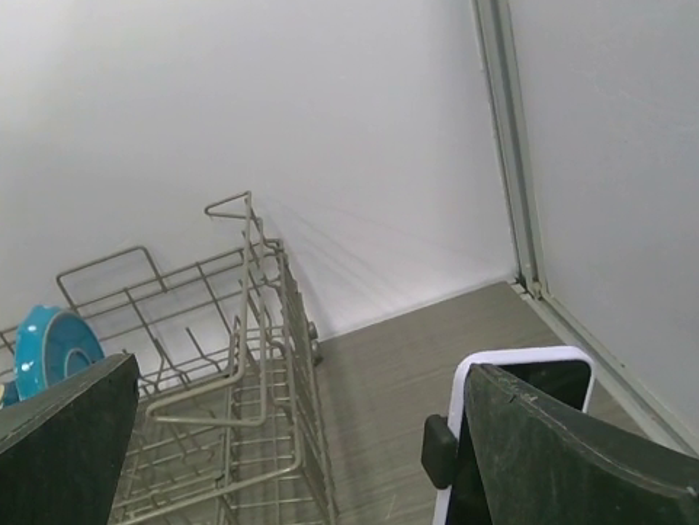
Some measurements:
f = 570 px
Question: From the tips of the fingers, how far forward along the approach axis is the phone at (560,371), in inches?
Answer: ~3.0 inches.

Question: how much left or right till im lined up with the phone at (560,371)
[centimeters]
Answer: Right 12.9 centimeters.

